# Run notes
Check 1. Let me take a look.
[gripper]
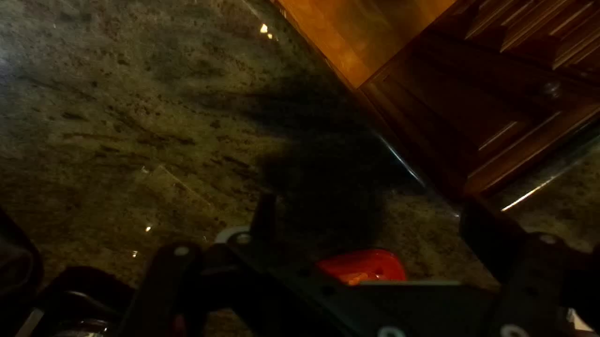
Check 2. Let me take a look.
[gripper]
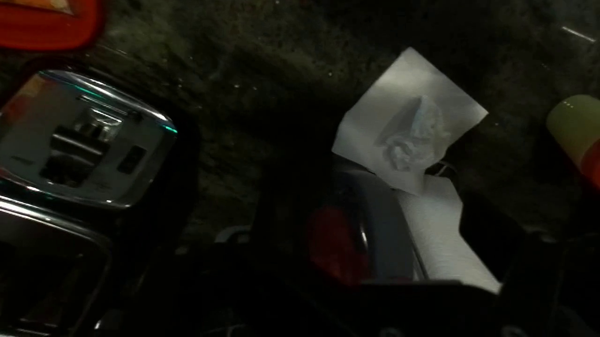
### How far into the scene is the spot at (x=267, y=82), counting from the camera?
The spot at (x=267, y=82) sits about 15.1 in away.

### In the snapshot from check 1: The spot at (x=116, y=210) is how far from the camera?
Depth: 16.9 in.

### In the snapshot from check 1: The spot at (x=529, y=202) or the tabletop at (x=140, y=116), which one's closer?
The tabletop at (x=140, y=116).

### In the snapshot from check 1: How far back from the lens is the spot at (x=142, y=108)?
Roughly 14.5 in.

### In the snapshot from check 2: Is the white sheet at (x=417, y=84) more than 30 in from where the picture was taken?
no

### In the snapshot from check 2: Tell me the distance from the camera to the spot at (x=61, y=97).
I'd say 12.0 in.

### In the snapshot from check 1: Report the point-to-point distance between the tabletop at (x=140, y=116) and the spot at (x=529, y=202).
19.5 in

